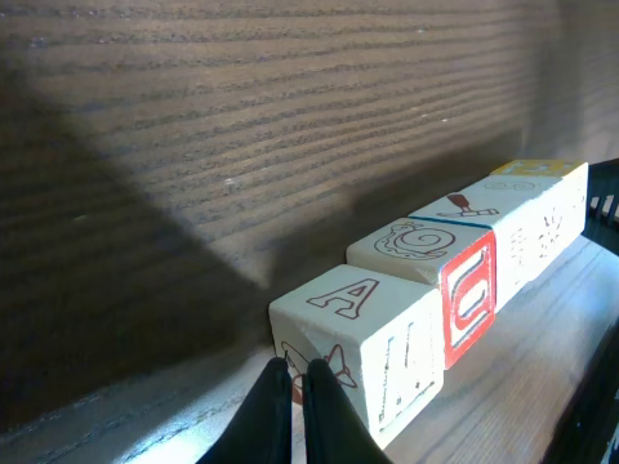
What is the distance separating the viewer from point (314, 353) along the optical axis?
0.317ft

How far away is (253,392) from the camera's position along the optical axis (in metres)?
0.075

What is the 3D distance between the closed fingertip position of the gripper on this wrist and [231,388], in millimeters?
17

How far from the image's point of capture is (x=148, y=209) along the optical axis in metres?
0.081

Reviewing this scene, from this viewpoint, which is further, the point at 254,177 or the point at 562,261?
the point at 562,261

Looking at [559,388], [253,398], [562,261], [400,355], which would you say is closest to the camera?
[253,398]

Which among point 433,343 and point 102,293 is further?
point 433,343

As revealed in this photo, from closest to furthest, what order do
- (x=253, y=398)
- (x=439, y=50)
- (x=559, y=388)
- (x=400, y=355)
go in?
(x=253, y=398) < (x=400, y=355) < (x=439, y=50) < (x=559, y=388)

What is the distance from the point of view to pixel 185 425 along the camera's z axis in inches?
3.65

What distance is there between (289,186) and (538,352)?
23.7 centimetres

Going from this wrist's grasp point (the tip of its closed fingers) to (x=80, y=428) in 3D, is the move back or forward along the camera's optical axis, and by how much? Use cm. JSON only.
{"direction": "back", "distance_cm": 1.8}

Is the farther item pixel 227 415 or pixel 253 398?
pixel 227 415

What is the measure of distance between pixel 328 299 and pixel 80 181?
6.0 centimetres

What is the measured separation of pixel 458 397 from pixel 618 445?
24.9 centimetres

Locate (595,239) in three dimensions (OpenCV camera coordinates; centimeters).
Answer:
(12.7, 0.3, 18.8)

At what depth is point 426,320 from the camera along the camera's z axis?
100 millimetres

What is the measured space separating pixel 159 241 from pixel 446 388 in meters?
0.149

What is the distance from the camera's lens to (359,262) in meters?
0.120

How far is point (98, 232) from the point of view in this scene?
7.5 cm

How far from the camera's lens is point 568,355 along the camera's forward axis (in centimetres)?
31.8

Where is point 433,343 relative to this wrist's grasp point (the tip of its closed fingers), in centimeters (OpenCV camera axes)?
(3.4, -0.6, 0.8)

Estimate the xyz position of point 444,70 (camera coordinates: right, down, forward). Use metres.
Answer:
(0.047, -0.057, 0.148)

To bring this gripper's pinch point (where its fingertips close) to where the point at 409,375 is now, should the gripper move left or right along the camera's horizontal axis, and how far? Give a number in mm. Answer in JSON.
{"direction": "right", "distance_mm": 27}

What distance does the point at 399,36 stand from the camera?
12.8 centimetres

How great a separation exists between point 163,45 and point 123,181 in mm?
27

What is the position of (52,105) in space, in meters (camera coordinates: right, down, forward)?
(-0.042, -0.021, 0.067)

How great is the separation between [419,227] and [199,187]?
0.071 metres
